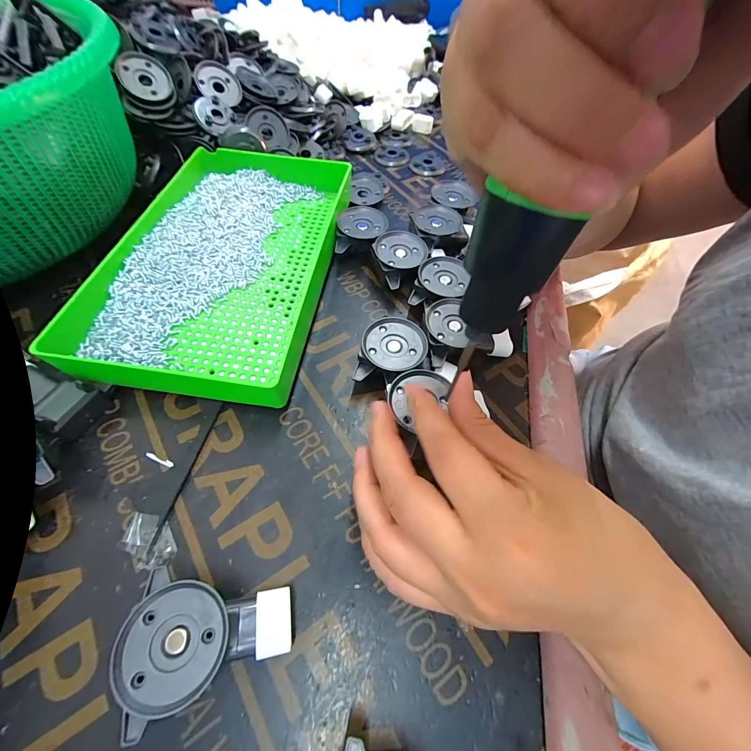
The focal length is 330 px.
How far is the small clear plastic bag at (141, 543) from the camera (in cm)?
17.7
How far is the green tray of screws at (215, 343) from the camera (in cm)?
27.0
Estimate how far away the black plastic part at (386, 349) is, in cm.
23.0
